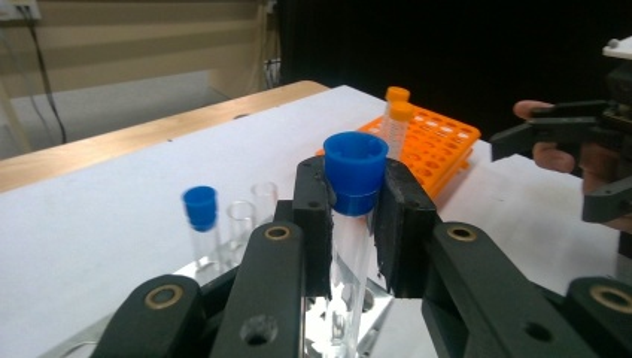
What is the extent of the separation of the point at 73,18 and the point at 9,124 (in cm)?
49.3

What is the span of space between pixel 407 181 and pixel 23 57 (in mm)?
1628

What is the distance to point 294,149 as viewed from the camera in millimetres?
452

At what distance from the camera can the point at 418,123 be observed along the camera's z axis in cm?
45.9

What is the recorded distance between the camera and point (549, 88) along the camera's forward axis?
0.927m

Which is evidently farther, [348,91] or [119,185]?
[348,91]

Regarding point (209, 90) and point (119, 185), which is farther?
point (209, 90)

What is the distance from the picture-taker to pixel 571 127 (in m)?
0.267

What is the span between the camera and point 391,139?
29.9 centimetres

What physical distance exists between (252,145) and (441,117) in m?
0.283

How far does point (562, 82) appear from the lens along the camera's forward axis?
0.902 m

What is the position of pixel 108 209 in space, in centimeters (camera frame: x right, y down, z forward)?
(-20.6, 3.0, 31.9)

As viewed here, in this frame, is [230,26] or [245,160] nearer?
[245,160]

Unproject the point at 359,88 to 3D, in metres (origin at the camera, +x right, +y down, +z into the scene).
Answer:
(0.193, -0.398, 1.421)

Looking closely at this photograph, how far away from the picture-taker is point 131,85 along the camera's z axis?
5.102 feet

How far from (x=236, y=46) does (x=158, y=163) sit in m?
1.582

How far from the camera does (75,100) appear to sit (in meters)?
1.420

